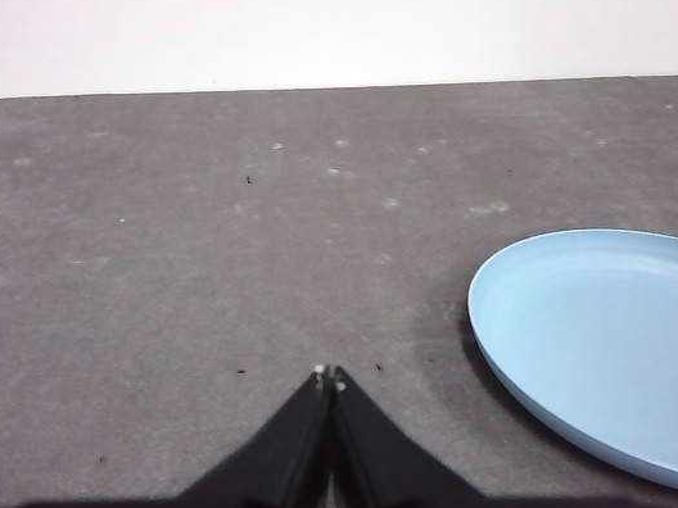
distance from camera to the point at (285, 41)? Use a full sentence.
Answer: From where the picture was taken, the point at (285, 41) is about 724 mm away.
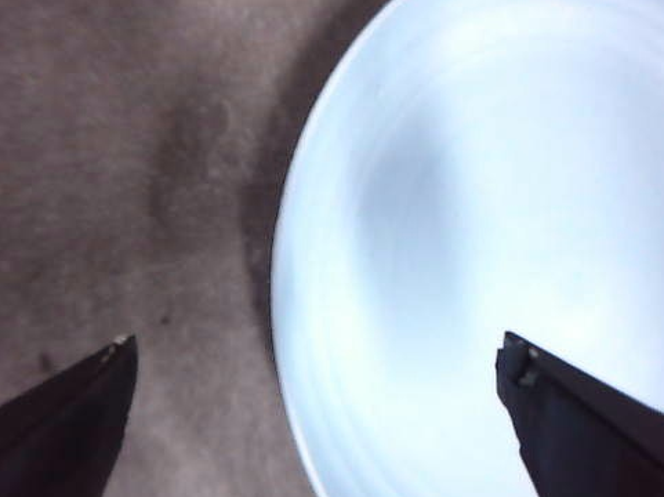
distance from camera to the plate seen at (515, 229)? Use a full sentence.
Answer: From where the picture was taken, the plate seen at (515, 229) is about 193 mm away.
